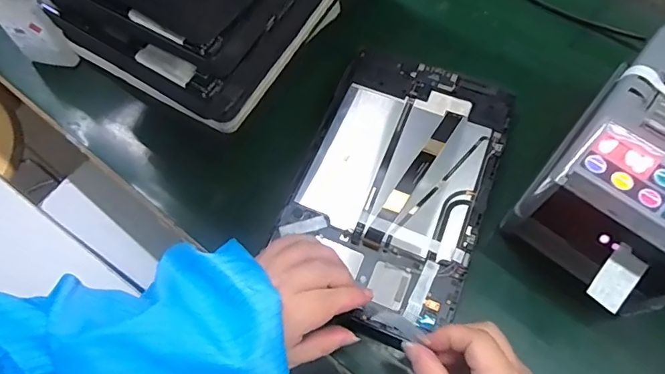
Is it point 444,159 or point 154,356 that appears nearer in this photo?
point 154,356

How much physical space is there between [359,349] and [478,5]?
388mm

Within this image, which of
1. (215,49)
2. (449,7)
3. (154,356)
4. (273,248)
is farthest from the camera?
(449,7)

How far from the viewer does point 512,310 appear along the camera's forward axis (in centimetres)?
36.9

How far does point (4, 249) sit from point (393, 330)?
2.216ft

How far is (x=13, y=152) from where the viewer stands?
75.3cm

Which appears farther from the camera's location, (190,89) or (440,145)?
(440,145)

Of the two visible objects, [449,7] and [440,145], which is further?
[449,7]

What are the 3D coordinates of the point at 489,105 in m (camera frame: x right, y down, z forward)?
(0.139, -0.073, 0.417)

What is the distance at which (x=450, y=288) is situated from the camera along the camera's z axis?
1.136 feet

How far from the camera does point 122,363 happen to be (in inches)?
10.02

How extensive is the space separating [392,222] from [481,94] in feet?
0.491

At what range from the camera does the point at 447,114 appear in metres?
0.417

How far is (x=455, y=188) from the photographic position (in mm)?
386

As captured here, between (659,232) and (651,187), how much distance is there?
0.085 feet

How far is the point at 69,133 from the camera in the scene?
0.434m

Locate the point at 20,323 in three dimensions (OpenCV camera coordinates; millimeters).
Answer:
(-174, 76, 262)

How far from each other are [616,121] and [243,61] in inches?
9.45

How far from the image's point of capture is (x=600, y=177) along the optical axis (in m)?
0.277

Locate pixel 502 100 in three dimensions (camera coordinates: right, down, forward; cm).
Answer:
(15.2, -7.7, 42.0)

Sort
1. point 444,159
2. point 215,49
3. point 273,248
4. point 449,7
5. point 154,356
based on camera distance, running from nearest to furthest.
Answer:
point 154,356, point 215,49, point 273,248, point 444,159, point 449,7

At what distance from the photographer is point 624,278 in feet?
0.951

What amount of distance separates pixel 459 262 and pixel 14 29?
1.448 ft
